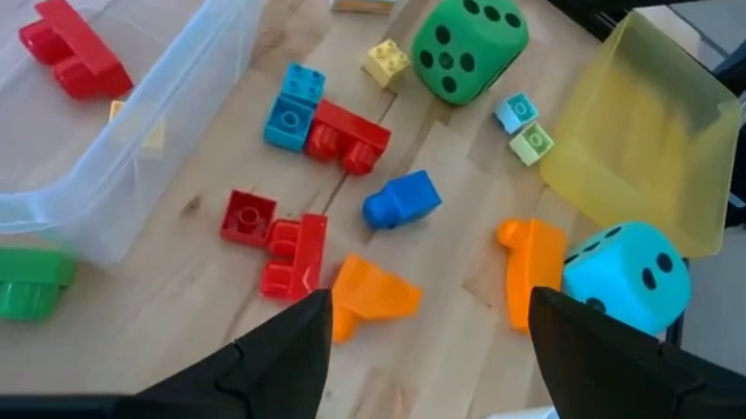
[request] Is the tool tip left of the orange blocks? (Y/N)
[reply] N
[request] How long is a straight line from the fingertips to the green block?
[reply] 25.1 cm
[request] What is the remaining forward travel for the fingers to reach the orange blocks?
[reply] 17.1 cm
